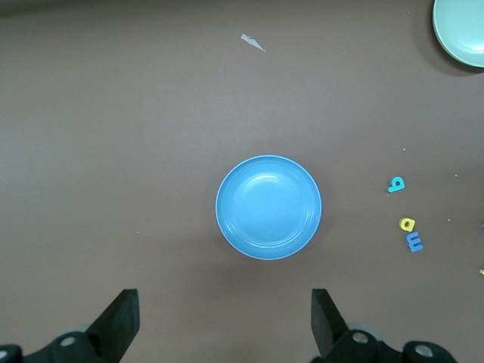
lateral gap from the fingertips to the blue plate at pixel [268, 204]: Right by 55 mm.
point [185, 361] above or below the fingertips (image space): Below.
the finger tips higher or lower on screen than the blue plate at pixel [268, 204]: Lower.
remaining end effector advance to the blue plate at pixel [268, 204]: 401 mm.
